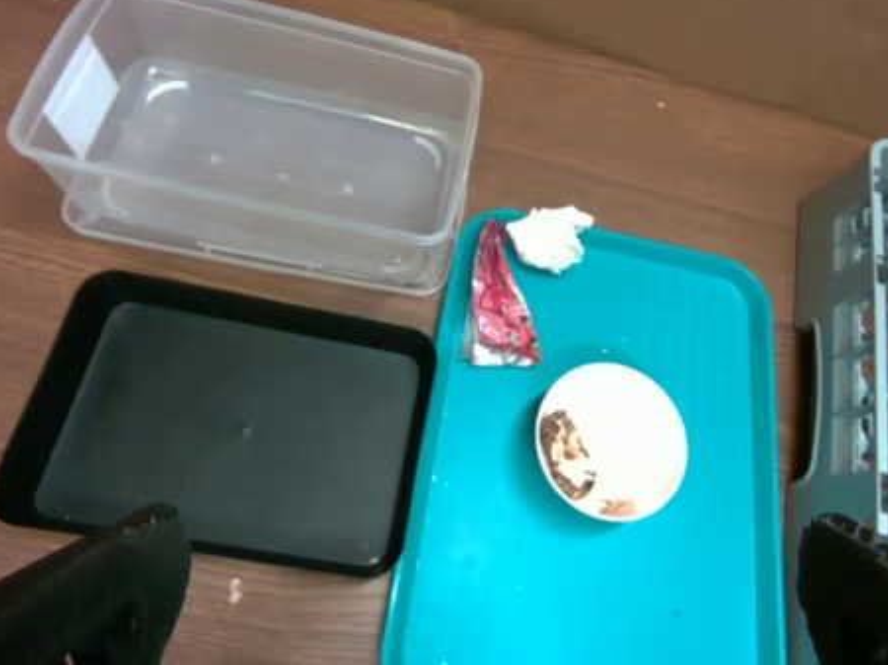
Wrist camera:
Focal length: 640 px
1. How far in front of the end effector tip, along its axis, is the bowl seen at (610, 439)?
Approx. 34.8 cm.
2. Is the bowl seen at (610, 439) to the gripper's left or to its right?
Going by the photo, right.
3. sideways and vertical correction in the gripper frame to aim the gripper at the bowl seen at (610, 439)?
It's 9.1 cm to the right and 24.7 cm down in the gripper's frame.
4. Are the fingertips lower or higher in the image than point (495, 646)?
The fingertips are higher in the image.
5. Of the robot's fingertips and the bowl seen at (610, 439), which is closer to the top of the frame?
The bowl seen at (610, 439) is closer to the top edge than the robot's fingertips.
